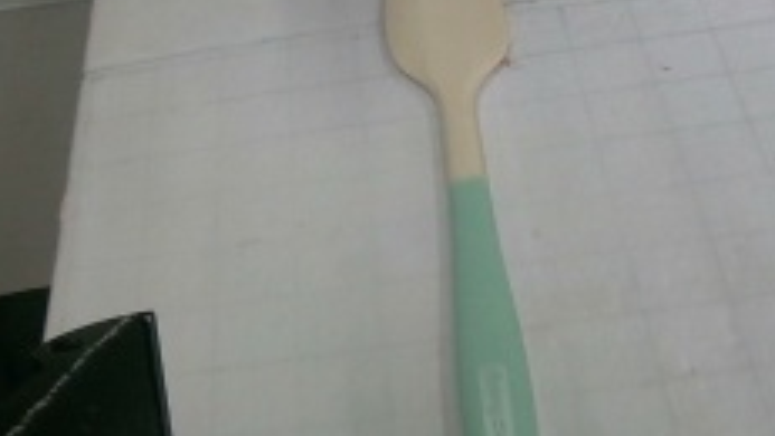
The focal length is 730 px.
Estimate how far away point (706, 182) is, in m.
0.216
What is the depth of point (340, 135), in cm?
23.6
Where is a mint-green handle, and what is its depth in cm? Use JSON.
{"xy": [491, 370], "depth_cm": 19.4}
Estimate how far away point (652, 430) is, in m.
0.185
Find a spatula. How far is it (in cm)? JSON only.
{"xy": [447, 31], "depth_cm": 25.1}
